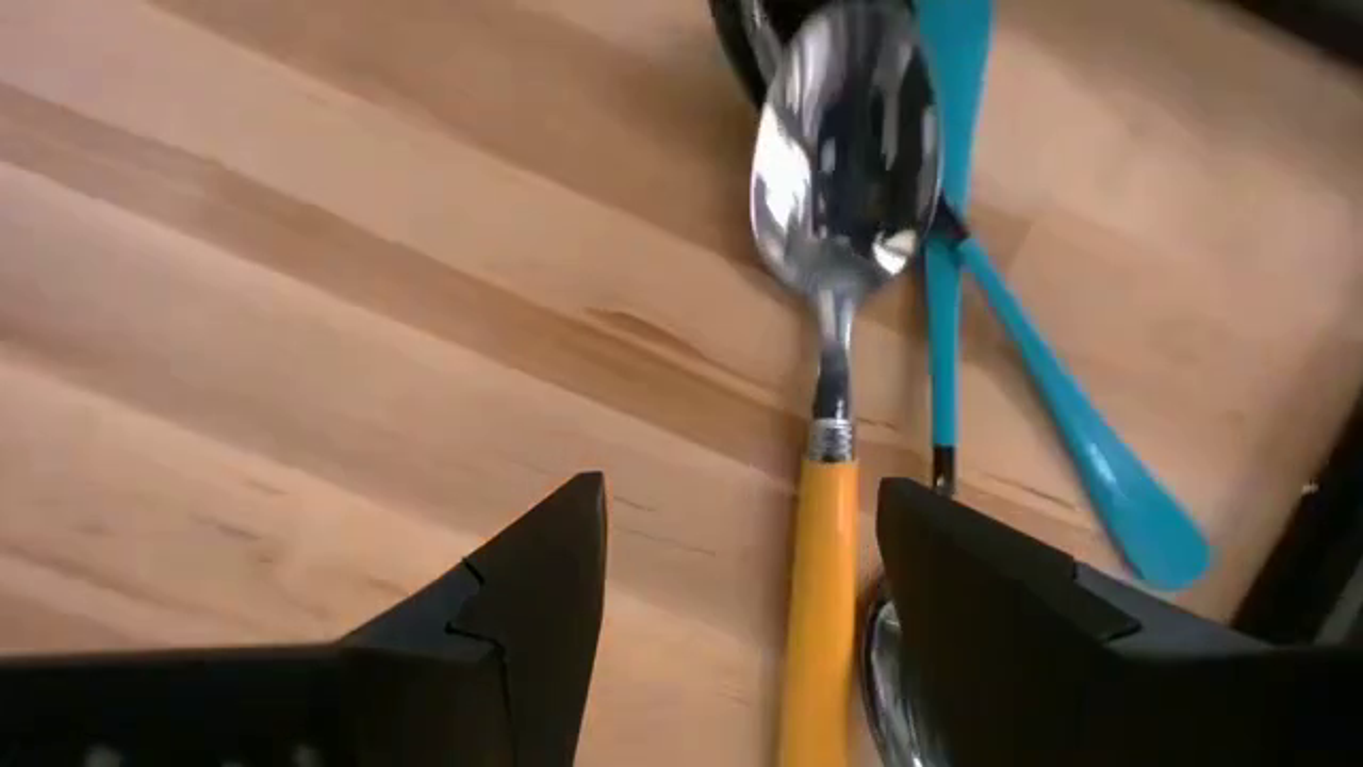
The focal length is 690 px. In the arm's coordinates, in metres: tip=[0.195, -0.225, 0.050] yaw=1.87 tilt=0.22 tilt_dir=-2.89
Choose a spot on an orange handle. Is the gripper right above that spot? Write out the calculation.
Orange handle: at (820, 627)
Going straight down, the gripper lands at: (735, 423)
Error right in the image ≈ 0.020 m
Error up in the image ≈ -0.049 m
Image right, in the arm's axes = (cos(yaw), sin(yaw)) = (cos(1.87), sin(1.87)) = (-0.295, 0.956)
Image up, in the arm's axes = (-sin(yaw), cos(yaw)) = (-0.956, -0.295)
Move = error right · image right + error up · image up = 0.020 · (-0.295, 0.956) + (-0.049) · (-0.956, -0.295) = (0.041, 0.034) m
Goal = tip + move = (0.195, -0.225) + (0.041, 0.034) = (0.236, -0.191) m
Distance to move = √(0.041² + 0.034²) = 0.053 m
Lined up (within 0.02 m)? 0.053 ≥ 0.02, so no
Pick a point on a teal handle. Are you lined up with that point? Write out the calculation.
Teal handle: at (1153, 529)
Going straight down, the gripper lands at: (735, 423)
Error right in the image ≈ 0.108 m
Error up in the image ≈ -0.028 m
Image right, in the arm's axes = (cos(yaw), sin(yaw)) = (cos(1.87), sin(1.87)) = (-0.295, 0.956)
Image up, in the arm's axes = (-sin(yaw), cos(yaw)) = (-0.956, -0.295)
Move = error right · image right + error up · image up = 0.108 · (-0.295, 0.956) + (-0.028) · (-0.956, -0.295) = (-0.005, 0.112) m
Goal = tip + move = (0.195, -0.225) + (-0.005, 0.112) = (0.190, -0.113) m
Distance to move = √((-0.005)² + 0.112²) = 0.112 m
Lined up (within 0.02 m)? 0.112 ≥ 0.02, so no
